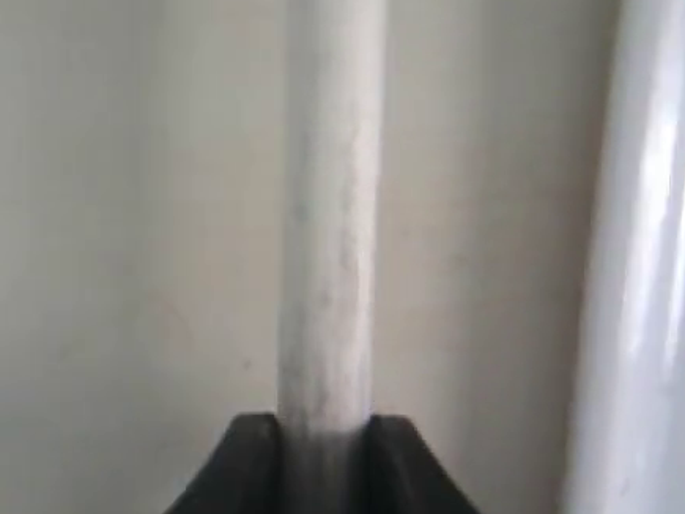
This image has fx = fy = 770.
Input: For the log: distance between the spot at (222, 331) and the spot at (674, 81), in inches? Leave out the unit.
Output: 3
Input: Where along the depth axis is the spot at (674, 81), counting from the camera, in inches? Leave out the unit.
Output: 5
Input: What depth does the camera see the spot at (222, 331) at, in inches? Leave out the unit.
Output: 5
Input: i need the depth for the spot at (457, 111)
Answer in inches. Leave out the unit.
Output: 5
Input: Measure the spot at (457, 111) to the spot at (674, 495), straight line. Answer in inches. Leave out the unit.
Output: 3
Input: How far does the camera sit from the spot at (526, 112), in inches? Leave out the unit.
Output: 5
